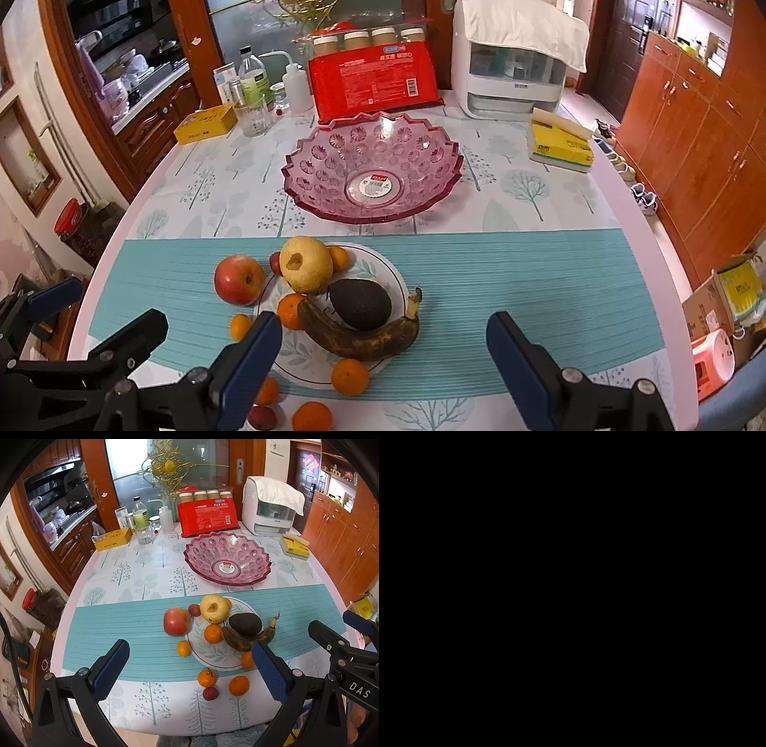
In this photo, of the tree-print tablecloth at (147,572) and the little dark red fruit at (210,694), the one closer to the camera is the little dark red fruit.
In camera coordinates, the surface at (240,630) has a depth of thirty-one centimetres.
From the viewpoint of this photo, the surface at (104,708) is twenty-three centimetres away.
